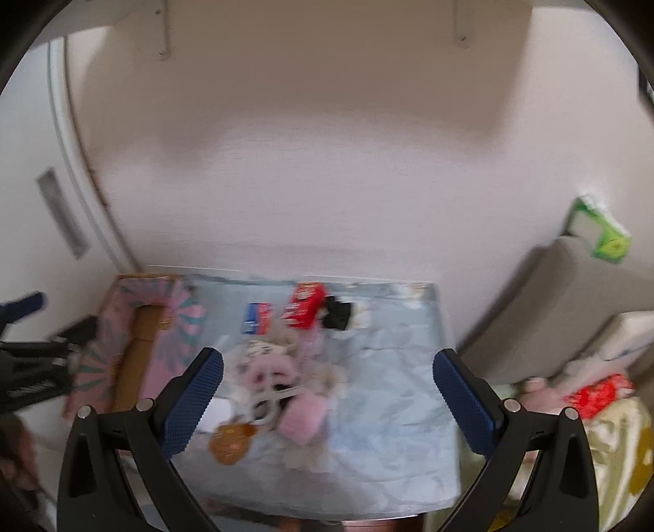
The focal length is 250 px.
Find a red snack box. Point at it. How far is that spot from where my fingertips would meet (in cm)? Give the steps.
Where the fingertips would meet: pixel (325, 346), depth ≈ 12.9 cm
Red snack box: pixel (305, 303), depth ≈ 42.6 cm
Forward = object depth - fingertip depth = 42.6 - 12.9 = 29.7 cm
Right of the fingertips ≈ -3.2 cm
Down from the fingertips ≈ 1.0 cm
Straight-line distance = √(forward² + right² + down²) = √(29.7² + (-3.2)² + 1.0²) = 29.9 cm
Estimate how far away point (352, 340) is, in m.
0.395
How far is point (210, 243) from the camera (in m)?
0.456
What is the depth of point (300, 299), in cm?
43.9
